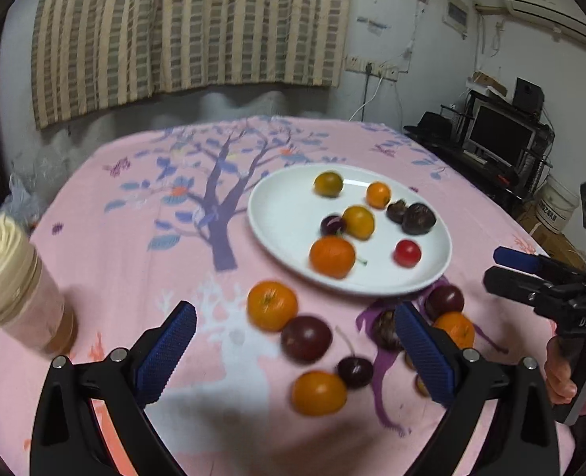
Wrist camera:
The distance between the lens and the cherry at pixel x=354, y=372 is 6.0 in.
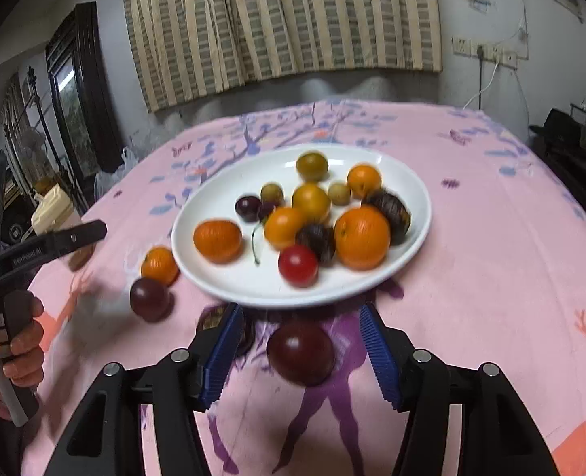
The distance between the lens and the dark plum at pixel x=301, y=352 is 4.8 in.
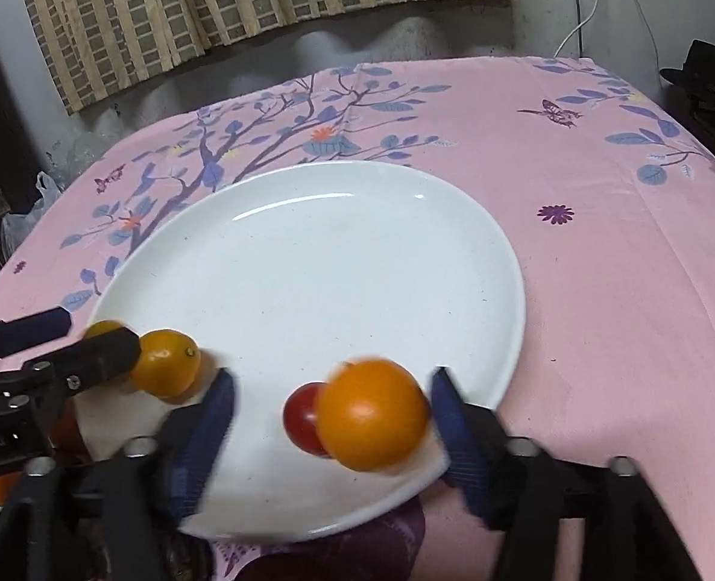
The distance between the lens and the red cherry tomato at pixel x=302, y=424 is 5.3 in.
